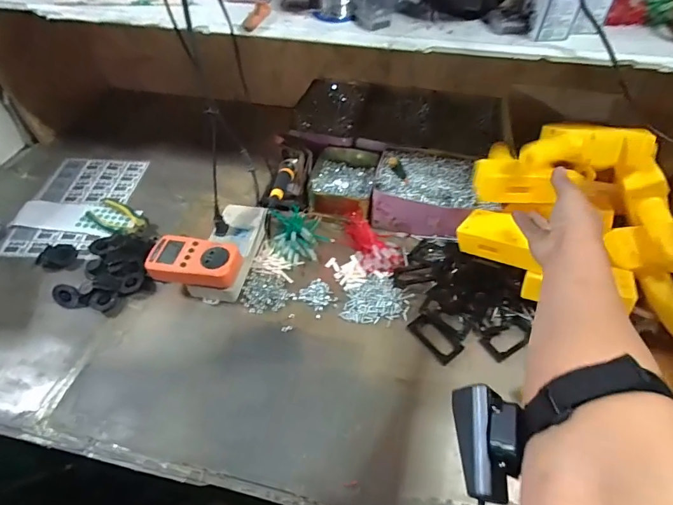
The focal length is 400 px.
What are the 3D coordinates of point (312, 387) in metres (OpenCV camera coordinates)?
(-0.031, 0.175, 0.523)

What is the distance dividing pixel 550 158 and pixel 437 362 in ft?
1.03

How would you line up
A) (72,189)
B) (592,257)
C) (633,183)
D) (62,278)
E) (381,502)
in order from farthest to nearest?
(72,189) > (62,278) > (633,183) > (381,502) > (592,257)

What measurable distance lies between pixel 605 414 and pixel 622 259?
1.370ft

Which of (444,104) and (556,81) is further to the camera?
(444,104)

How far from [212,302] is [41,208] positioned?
0.41m

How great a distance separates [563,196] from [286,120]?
1.816 feet

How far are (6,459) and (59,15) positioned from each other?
90.3 cm

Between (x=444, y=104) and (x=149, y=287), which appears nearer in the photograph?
(x=149, y=287)

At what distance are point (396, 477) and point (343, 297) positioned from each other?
0.25 metres

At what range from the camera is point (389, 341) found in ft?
1.85

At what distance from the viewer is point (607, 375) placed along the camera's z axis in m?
0.23

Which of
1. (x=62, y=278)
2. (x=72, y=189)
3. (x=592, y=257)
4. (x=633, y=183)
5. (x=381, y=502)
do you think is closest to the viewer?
(x=592, y=257)

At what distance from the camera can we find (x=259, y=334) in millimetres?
572

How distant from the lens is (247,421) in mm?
499

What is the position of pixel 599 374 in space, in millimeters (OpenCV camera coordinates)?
(153, 71, 234)

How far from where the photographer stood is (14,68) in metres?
0.76

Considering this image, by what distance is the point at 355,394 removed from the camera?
0.52 meters

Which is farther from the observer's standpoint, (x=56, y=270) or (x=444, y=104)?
(x=444, y=104)

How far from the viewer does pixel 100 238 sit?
682 millimetres

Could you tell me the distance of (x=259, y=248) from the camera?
0.67 meters

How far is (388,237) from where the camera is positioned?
2.288 ft

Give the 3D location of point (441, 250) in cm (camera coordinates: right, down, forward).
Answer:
(17.0, -0.3, 65.4)
